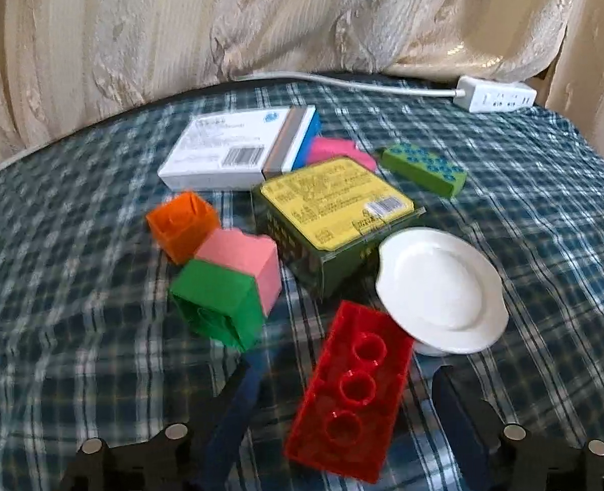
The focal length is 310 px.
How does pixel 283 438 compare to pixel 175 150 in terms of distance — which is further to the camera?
pixel 175 150

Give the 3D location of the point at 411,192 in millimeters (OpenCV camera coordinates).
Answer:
(75, -39, 208)

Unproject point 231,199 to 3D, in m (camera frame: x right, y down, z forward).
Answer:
(-0.047, -0.031, 0.204)

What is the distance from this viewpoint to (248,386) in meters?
0.095

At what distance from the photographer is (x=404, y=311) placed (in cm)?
11.4

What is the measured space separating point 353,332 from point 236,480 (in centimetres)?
7.5

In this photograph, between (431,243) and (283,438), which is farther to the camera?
(431,243)

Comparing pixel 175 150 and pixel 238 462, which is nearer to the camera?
pixel 238 462

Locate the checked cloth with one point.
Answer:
[64,349]

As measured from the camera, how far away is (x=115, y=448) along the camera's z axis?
0.207ft

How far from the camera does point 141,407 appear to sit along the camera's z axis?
111 millimetres

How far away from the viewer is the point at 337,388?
97mm

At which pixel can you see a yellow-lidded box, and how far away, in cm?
[338, 206], 14.7 cm

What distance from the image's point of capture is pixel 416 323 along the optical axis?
110 mm

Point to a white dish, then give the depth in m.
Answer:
(440, 290), 0.124 m

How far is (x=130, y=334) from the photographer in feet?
0.439

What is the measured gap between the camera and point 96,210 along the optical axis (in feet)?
0.688

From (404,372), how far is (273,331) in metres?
0.062

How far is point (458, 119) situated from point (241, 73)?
0.286 meters

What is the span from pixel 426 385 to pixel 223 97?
1.225 ft
